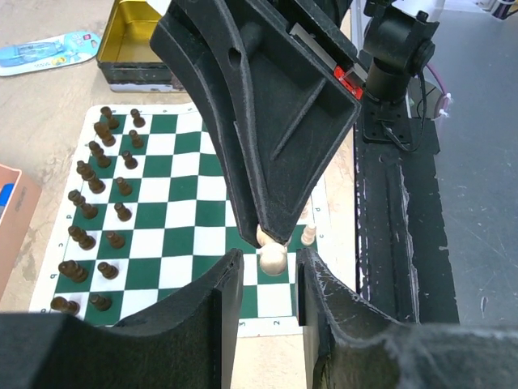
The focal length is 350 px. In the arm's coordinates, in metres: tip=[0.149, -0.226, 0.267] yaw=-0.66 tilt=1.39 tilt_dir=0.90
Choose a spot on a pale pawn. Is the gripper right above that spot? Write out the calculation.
Pale pawn: at (273, 251)
Where the gripper would land: (274, 256)
Error right in the image: about 0.000 m
Error up in the image: about 0.000 m
Image right, in the arm's axes = (cos(yaw), sin(yaw)) = (cos(-0.66), sin(-0.66)) = (0.790, -0.613)
Image up, in the arm's axes = (-sin(yaw), cos(yaw)) = (0.613, 0.790)
Move = error right * image right + error up * image up = 0.000 * (0.790, -0.613) + 0.000 * (0.613, 0.790) = (0.000, 0.000) m
New position = tip + move = (0.149, -0.226) + (0.000, 0.000) = (0.149, -0.226) m
Distance to move = sqrt(0.000^2 + 0.000^2) = 0.000 m
Lined up (within 0.02 m)? 0.000 < 0.02, so yes
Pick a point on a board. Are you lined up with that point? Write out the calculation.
Board: at (179, 231)
Where the gripper would land: (274, 256)
Error right in the image: about -0.119 m
Error up in the image: about 0.130 m
Image right, in the arm's axes = (cos(yaw), sin(yaw)) = (cos(-0.66), sin(-0.66)) = (0.790, -0.613)
Image up, in the arm's axes = (-sin(yaw), cos(yaw)) = (0.613, 0.790)
Move = error right * image right + error up * image up = -0.119 * (0.790, -0.613) + 0.130 * (0.613, 0.790) = (-0.014, 0.176) m
New position = tip + move = (0.149, -0.226) + (-0.014, 0.176) = (0.135, -0.050) m
Distance to move = sqrt((-0.014)^2 + 0.176^2) = 0.177 m
Lined up (within 0.02 m)? 0.177 >= 0.02, so no
